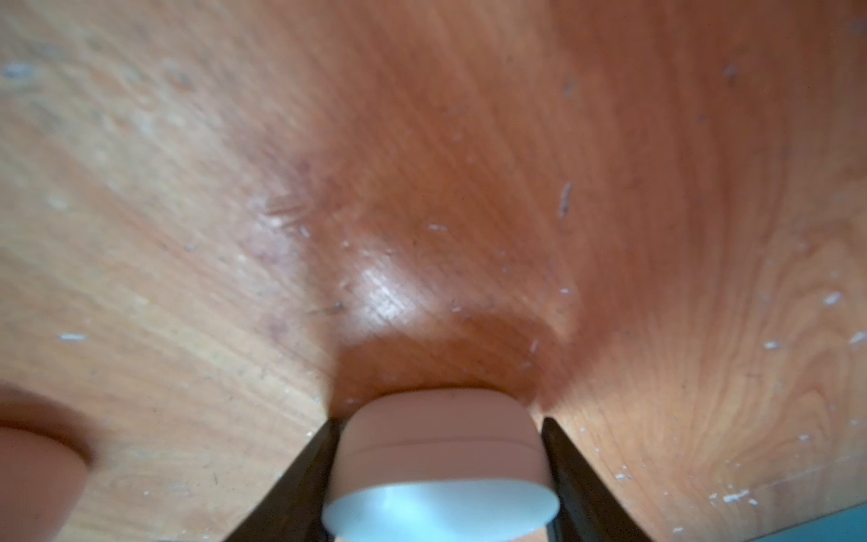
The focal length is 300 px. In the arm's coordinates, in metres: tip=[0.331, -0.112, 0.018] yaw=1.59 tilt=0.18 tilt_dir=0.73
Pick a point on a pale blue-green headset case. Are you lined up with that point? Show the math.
Pale blue-green headset case: at (440, 450)
Spot straight below the gripper: (438, 434)
Offset right in the picture ≈ -0.002 m
Offset up in the picture ≈ 0.024 m (measured in the arm's xy plane; from this camera angle, the point appears below the landing spot)
Picture right, in the arm's axes = (cos(yaw), sin(yaw)) = (cos(1.59), sin(1.59)) = (-0.019, 1.000)
Picture up, in the arm's axes = (-sin(yaw), cos(yaw)) = (-1.000, -0.019)
Move = offset right · picture right + offset up · picture up = -0.002 · (-0.019, 1.000) + 0.024 · (-1.000, -0.019) = (-0.024, -0.002) m
Goal = tip + move = (0.331, -0.112) + (-0.024, -0.002) = (0.307, -0.114) m
Length of the move = √((-0.024)² + (-0.002)²) = 0.024 m
Lined up (within 0.02 m)? 0.024 ≥ 0.02, so no
